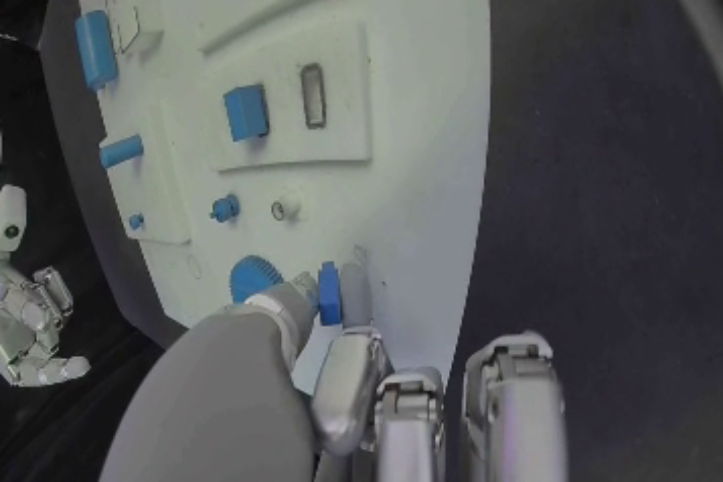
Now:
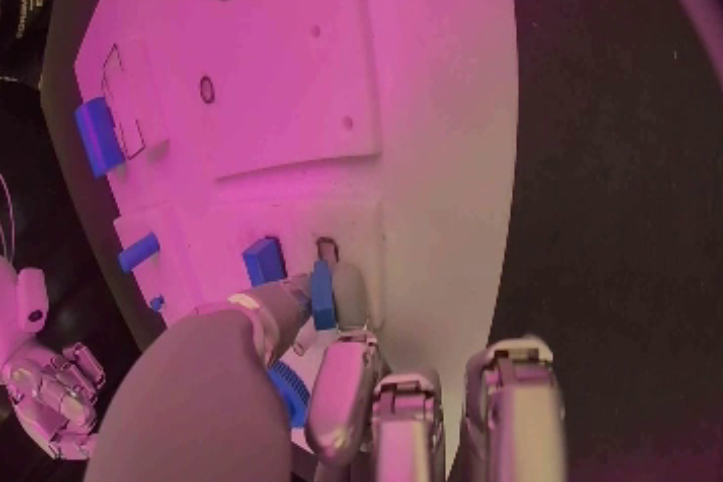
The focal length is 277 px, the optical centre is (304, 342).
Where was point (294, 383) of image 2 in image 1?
[273, 277]
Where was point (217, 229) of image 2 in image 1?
[202, 108]
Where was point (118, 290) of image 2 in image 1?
[101, 240]
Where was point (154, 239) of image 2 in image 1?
[139, 141]
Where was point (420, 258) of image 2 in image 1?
[408, 72]
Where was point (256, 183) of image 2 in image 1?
[243, 42]
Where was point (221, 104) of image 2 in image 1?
out of view
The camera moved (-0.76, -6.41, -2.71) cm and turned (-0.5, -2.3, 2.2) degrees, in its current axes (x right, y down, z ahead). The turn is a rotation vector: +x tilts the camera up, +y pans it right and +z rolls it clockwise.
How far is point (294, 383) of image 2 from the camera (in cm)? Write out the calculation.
In image 1: (273, 277)
Lens distortion: too large to triangulate
Depth by eye: about 22.0 cm
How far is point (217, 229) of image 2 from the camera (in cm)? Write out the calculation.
In image 1: (202, 108)
Lens distortion: too large to triangulate
Depth by eye: about 18.7 cm
